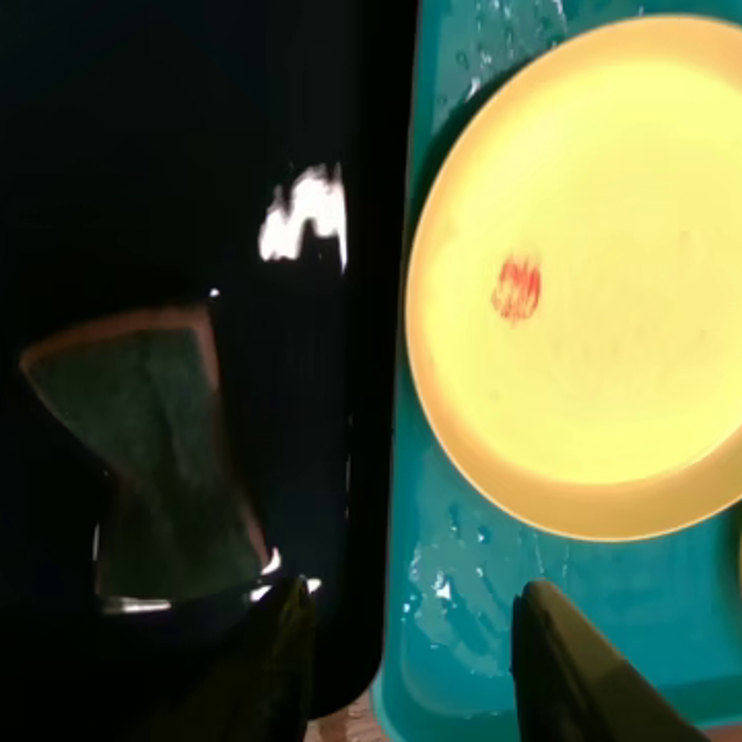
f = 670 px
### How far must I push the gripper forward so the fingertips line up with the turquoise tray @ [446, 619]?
about 13.1 centimeters

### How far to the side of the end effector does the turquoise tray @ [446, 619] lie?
1.3 centimeters to the right

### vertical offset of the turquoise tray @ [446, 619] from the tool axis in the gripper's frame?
13.9 centimeters down

